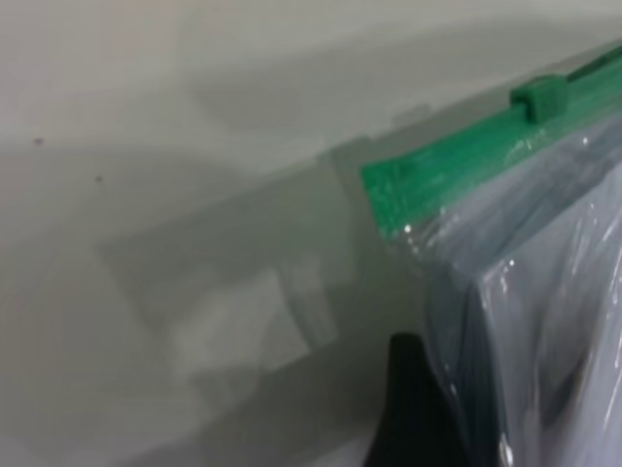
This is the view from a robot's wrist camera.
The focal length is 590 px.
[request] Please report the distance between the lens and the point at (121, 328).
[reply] 119 millimetres
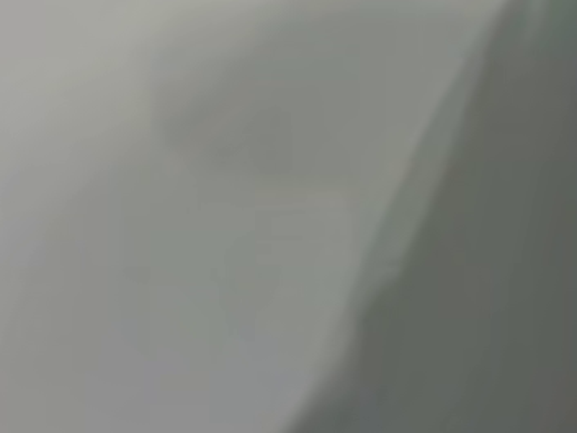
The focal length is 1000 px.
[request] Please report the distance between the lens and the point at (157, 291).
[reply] 179 millimetres
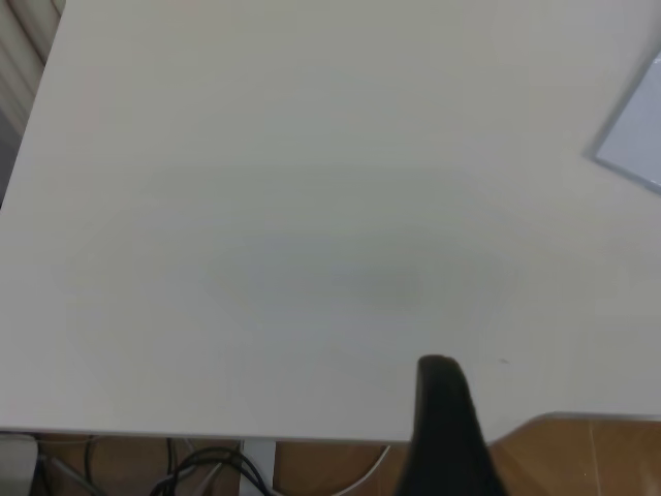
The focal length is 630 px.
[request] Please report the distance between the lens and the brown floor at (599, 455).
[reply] 1195 millimetres
